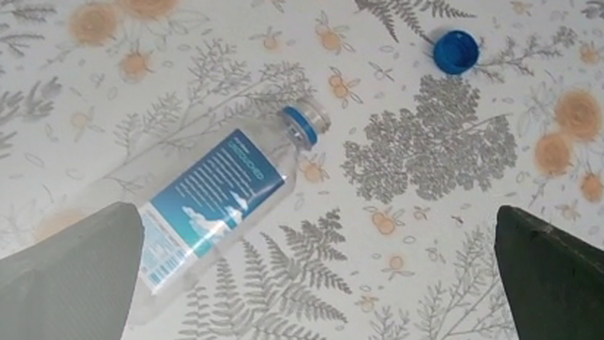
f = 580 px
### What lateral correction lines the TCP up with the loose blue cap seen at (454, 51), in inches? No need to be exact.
right: 4 inches

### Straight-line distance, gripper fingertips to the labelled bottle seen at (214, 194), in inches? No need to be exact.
6 inches

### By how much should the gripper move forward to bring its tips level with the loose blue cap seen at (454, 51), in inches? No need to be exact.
9 inches

